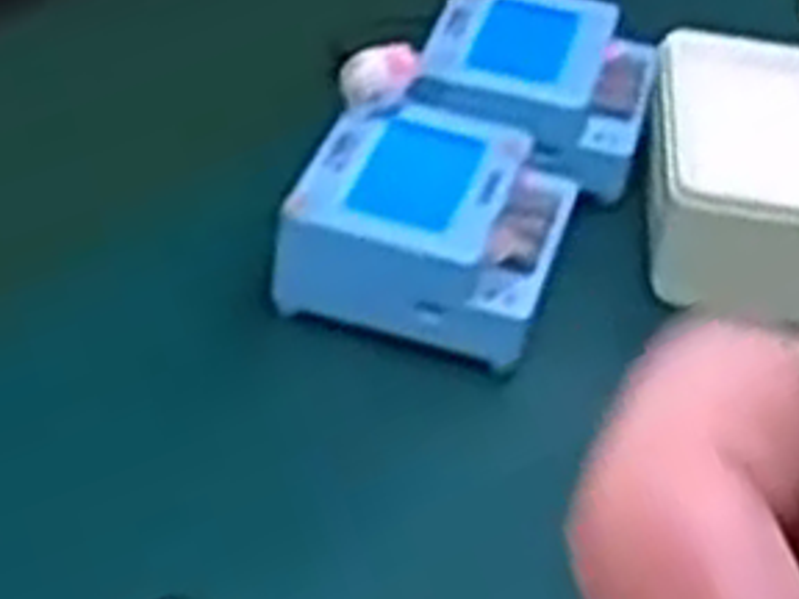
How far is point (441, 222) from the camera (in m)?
0.739
